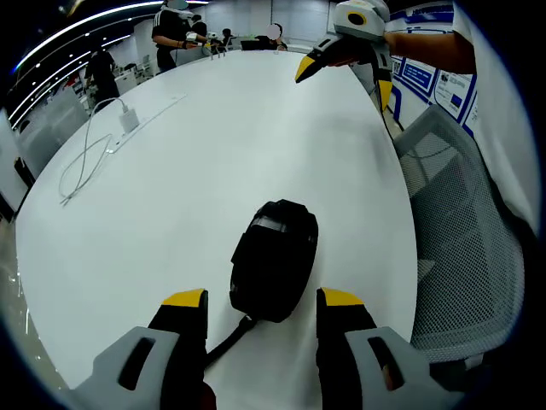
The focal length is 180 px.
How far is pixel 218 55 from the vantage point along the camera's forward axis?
1.022 meters

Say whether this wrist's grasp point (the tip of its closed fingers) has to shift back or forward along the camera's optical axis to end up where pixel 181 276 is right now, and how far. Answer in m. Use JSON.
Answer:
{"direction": "forward", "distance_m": 0.045}

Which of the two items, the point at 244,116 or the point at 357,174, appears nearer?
the point at 357,174

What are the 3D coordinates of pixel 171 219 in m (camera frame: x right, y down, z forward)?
(-0.120, 0.014, 0.199)

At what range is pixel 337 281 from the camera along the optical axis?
0.542 ft

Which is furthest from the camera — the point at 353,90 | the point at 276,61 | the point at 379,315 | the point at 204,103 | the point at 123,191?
the point at 276,61

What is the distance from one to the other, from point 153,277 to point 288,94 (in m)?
0.519

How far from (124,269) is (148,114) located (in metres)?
0.438

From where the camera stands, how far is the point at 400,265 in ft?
0.568

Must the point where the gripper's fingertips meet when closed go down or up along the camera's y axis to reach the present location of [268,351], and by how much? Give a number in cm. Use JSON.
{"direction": "down", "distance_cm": 7.0}

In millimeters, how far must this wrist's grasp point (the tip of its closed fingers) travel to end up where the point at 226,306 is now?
64

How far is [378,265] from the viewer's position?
17.4 centimetres

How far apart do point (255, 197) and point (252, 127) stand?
0.550 feet

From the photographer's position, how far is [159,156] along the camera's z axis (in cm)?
26.5

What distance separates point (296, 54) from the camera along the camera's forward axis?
3.831 feet

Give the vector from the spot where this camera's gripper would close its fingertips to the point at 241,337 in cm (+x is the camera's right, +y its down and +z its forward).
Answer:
(-2.8, 5.8, 1.5)

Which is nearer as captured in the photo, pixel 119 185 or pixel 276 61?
pixel 119 185

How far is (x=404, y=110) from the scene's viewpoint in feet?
6.533

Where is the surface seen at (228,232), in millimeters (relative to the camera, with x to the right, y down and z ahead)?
(-45, 28, 193)

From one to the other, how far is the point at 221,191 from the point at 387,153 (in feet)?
1.078

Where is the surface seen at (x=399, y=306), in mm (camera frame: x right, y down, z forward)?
(152, 115, 145)

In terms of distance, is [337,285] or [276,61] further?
[276,61]

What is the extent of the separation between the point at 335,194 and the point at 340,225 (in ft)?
0.156

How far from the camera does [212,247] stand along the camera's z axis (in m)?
0.182

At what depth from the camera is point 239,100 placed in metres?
0.398

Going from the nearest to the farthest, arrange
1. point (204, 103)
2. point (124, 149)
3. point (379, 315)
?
point (379, 315) < point (124, 149) < point (204, 103)

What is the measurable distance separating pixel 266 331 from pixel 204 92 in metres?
0.589
